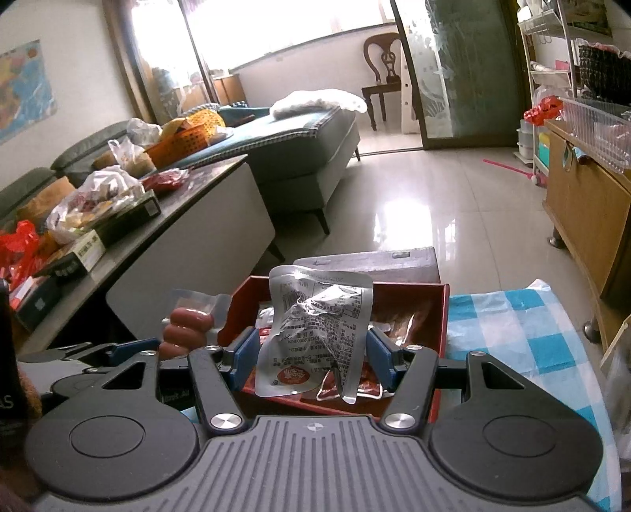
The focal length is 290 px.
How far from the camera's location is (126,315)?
45.7 cm

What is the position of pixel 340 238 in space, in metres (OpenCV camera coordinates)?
(0.093, -0.104, 1.074)

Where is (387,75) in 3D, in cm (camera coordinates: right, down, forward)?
(69.1, -182.8, 231.8)

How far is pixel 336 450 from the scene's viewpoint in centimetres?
4.8

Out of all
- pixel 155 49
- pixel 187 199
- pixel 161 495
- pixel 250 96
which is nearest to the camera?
pixel 161 495

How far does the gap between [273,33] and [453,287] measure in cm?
311.4

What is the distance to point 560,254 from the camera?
2.173ft

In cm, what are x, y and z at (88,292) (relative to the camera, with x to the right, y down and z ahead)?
(-38.5, 4.4, 38.9)

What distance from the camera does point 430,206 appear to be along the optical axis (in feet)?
3.57

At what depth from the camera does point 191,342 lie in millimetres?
210

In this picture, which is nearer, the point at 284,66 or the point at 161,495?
the point at 161,495

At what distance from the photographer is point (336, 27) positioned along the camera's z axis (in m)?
2.19

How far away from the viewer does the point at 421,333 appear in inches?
12.24

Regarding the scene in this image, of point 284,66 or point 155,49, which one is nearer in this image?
point 155,49

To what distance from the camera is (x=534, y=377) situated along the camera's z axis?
23.5 centimetres

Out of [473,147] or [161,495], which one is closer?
[161,495]

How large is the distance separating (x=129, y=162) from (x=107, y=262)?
1.05 metres

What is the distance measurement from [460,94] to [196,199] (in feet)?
5.37

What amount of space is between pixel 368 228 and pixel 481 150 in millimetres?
1030

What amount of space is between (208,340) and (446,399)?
0.24 meters

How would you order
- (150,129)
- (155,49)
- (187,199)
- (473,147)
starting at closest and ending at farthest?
(187,199), (150,129), (473,147), (155,49)

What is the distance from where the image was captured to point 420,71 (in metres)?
1.39

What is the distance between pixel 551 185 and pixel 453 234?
0.38m
